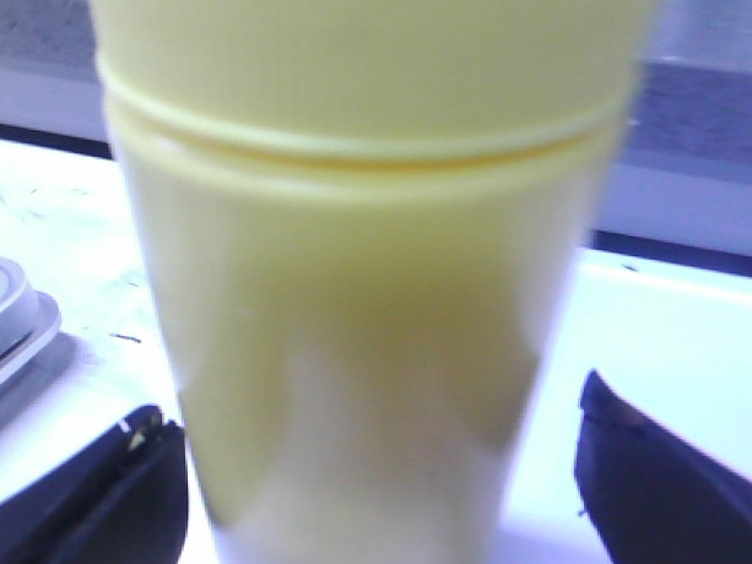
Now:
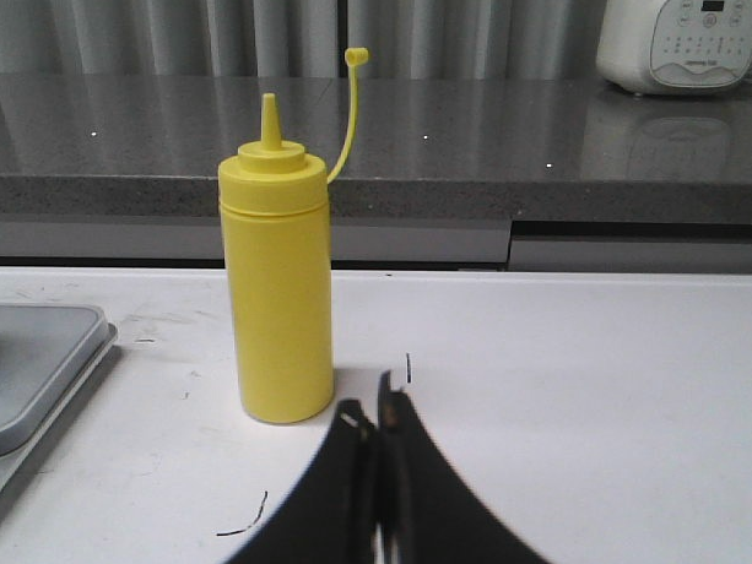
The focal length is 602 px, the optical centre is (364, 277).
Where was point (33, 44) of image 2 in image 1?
out of view
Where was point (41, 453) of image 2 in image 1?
out of view
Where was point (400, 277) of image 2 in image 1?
[653, 278]
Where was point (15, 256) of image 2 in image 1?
[27, 130]
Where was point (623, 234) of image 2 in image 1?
out of view
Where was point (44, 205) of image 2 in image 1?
[50, 51]
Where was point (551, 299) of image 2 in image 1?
out of view
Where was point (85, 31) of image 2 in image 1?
out of view
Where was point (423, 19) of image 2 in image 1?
out of view
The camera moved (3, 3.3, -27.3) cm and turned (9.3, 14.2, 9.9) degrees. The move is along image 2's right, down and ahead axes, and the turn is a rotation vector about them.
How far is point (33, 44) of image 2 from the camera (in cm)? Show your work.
Same point in image 1: out of view, so can't triangulate
Depth ≈ 113.3 cm
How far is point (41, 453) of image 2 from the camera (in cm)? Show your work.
Same point in image 1: out of view, so can't triangulate
Depth ≈ 36.6 cm
